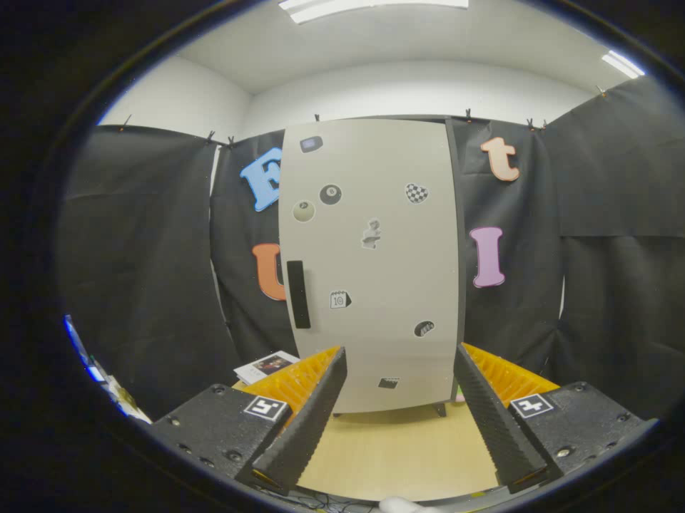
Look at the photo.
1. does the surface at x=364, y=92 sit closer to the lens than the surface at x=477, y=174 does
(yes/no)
no
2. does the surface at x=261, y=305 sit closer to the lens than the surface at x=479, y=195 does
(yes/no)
no
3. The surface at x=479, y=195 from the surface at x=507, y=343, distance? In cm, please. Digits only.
85.1
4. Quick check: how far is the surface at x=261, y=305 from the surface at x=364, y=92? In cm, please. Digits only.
145.2
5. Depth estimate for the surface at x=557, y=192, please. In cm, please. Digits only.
69.3
